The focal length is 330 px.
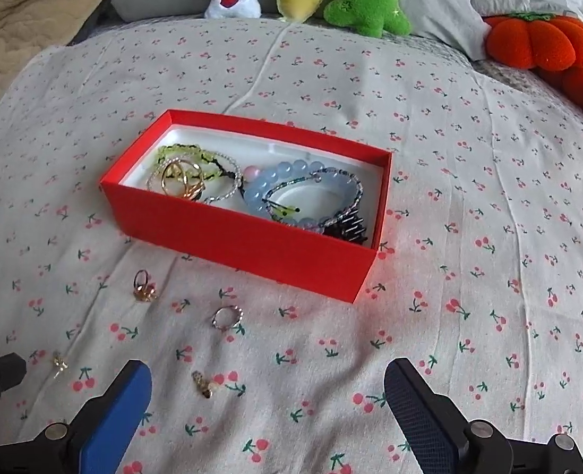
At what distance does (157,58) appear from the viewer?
40.1 cm

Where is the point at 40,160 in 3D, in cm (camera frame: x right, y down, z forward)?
(-28.1, -9.7, 28.5)

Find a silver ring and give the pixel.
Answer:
[226,316]

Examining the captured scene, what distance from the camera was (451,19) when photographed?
0.55 metres

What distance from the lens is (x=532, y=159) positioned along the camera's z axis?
1.062ft

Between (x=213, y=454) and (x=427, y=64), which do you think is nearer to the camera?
(x=213, y=454)

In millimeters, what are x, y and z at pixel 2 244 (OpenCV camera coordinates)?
(-259, -2, 210)

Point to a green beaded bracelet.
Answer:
(182, 154)

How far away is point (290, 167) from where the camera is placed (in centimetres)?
22.0

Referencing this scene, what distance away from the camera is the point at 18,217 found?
0.23 meters

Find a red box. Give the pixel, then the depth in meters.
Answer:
(246, 246), 0.193 meters

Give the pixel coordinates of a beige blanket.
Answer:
(18, 2)

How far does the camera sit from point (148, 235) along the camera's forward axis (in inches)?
8.59

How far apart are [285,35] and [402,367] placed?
0.46m

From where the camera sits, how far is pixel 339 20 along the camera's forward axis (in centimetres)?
52.3

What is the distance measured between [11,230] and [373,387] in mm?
322

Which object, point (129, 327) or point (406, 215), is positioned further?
point (406, 215)

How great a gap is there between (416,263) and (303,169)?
10.3 centimetres

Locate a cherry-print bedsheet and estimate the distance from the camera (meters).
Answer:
[480, 273], 0.220 meters

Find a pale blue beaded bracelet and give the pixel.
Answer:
(267, 183)

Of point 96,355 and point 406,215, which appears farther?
point 406,215

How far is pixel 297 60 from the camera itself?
384 millimetres

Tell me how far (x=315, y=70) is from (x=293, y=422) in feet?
1.25
